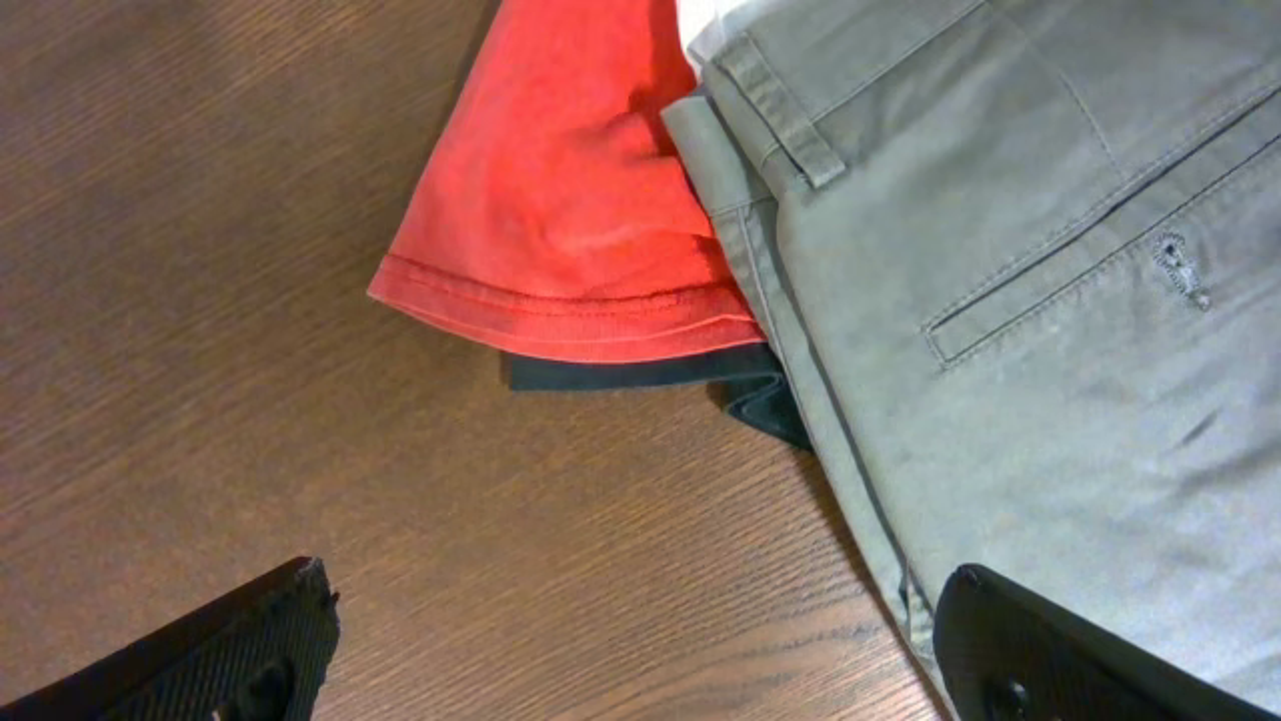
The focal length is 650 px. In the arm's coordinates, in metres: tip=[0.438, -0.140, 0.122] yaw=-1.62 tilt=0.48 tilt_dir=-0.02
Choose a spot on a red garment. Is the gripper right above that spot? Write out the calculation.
Red garment: at (553, 259)
Where the gripper would land: (643, 476)
Offset right in the picture ≈ -0.031 m
Offset up in the picture ≈ 0.074 m
Picture right, in the arm's axes = (cos(yaw), sin(yaw)) = (cos(-1.62), sin(-1.62)) = (-0.049, -0.999)
Picture up, in the arm's axes = (-sin(yaw), cos(yaw)) = (0.999, -0.049)
Move = offset right * picture right + offset up * picture up = -0.031 * (-0.049, -0.999) + 0.074 * (0.999, -0.049) = (0.075, 0.027) m
Goal = tip + move = (0.438, -0.140) + (0.075, 0.027) = (0.513, -0.113) m
Distance to move = sqrt(0.075^2 + 0.027^2) = 0.080 m
Lined up (within 0.02 m)? 0.080 >= 0.02, so no
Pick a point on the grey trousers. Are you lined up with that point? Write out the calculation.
Grey trousers: at (985, 169)
Where the gripper would land: (643, 476)
Offset right in the picture ≈ 0.099 m
Offset up in the picture ≈ 0.093 m
Picture right, in the arm's axes = (cos(yaw), sin(yaw)) = (cos(-1.62), sin(-1.62)) = (-0.049, -0.999)
Picture up, in the arm's axes = (-sin(yaw), cos(yaw)) = (0.999, -0.049)
Move = offset right * picture right + offset up * picture up = 0.099 * (-0.049, -0.999) + 0.093 * (0.999, -0.049) = (0.088, -0.103) m
Goal = tip + move = (0.438, -0.140) + (0.088, -0.103) = (0.526, -0.243) m
Distance to move = sqrt(0.088^2 + (-0.103)^2) = 0.135 m
Lined up (within 0.02 m)? 0.135 >= 0.02, so no
